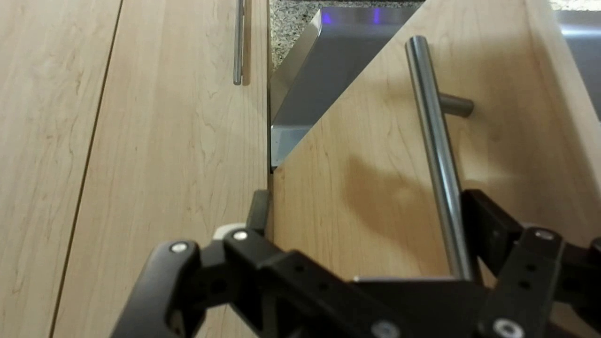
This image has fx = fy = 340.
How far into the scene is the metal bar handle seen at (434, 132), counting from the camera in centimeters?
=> 15.9 centimetres
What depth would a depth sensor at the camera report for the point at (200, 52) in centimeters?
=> 57.4 centimetres
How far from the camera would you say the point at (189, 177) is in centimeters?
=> 48.7 centimetres
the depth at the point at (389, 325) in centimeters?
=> 7.0 centimetres
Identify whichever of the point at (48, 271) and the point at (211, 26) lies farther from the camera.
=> the point at (211, 26)
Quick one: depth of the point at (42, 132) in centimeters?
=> 50.3 centimetres
